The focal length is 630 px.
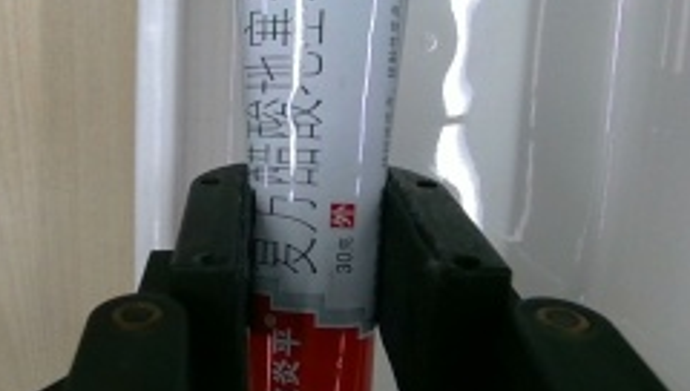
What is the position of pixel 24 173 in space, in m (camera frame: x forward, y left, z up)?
(0.228, 0.125, 0.008)

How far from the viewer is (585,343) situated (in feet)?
0.233

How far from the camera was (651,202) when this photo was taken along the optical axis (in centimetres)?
27.7

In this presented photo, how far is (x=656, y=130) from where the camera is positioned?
27.2 centimetres

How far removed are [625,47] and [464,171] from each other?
7.9 cm

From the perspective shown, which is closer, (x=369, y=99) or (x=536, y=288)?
(x=369, y=99)

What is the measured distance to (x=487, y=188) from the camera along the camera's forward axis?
26.2cm

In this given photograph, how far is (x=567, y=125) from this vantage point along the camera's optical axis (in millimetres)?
264

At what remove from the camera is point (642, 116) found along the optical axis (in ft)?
0.883

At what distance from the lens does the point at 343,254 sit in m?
0.094

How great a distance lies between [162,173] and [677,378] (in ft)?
0.778

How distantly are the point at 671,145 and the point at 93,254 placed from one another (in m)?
0.237

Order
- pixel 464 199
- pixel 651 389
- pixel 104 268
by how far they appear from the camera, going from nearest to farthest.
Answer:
pixel 651 389 → pixel 104 268 → pixel 464 199

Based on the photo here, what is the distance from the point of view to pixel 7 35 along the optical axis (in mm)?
218

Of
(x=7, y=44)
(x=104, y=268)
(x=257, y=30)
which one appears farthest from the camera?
(x=104, y=268)

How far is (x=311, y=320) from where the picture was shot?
0.312 ft

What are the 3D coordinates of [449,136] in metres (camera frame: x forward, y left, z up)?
(0.255, -0.040, 0.024)

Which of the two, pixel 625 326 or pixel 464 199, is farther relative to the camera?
pixel 625 326

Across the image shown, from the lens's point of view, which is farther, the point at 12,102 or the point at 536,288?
the point at 536,288

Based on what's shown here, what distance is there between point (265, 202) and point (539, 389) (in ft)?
0.147

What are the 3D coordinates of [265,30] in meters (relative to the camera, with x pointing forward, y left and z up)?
(0.087, 0.011, 0.023)

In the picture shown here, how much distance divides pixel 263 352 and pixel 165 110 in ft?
0.524
